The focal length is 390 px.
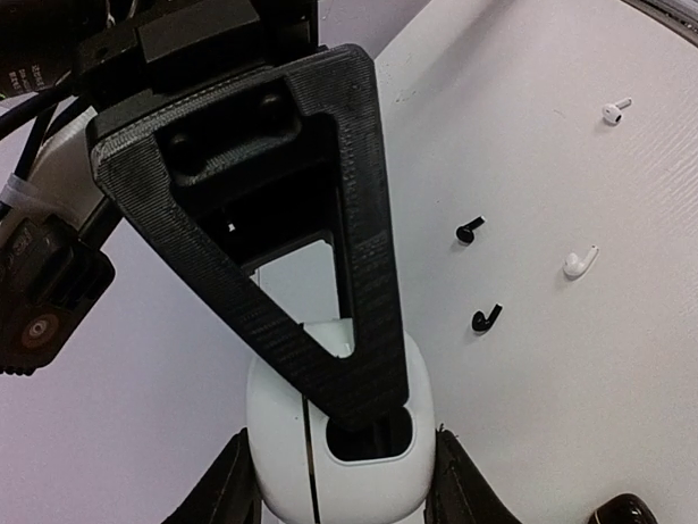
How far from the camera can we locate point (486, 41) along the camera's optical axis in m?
0.416

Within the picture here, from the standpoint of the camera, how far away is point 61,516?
30.1cm

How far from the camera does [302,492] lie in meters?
0.068

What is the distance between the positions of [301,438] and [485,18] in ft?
1.776

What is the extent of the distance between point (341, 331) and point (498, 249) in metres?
0.291

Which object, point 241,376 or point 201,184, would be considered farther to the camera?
point 241,376

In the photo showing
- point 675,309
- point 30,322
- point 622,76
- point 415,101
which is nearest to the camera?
point 30,322

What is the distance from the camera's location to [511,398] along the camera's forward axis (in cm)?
28.4

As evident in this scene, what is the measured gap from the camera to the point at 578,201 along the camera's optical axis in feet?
0.928

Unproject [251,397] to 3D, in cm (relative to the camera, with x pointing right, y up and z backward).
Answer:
(-2.2, -3.1, -8.3)

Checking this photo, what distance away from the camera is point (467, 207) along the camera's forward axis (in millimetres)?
380

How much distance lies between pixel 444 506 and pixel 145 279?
629mm

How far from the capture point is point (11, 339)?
0.295 ft

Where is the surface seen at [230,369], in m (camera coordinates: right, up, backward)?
(-0.195, -0.179, -0.603)

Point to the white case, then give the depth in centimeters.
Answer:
[282,443], 7.8 centimeters

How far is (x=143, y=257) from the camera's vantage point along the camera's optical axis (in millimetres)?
607

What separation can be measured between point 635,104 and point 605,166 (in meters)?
0.067

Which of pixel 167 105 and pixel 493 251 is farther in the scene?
pixel 493 251
